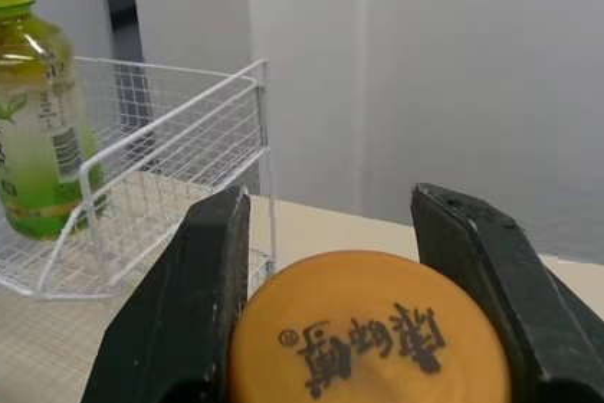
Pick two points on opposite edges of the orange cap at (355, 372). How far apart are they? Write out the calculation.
True size ≈ 3.0 cm
Opposite edges: (230, 372), (508, 372)
Size in pixels = 508 - 230 = 278 px
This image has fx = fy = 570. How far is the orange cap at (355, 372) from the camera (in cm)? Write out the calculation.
Distance = focal length · true size / size in pixels = 570 · 3.0 / 278 = 6.2 cm
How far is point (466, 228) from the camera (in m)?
0.079
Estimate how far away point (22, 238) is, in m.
0.358
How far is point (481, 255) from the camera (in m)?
0.074
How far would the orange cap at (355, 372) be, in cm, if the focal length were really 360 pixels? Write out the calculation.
Distance = focal length · true size / size in pixels = 360 · 3.0 / 278 = 3.9 cm
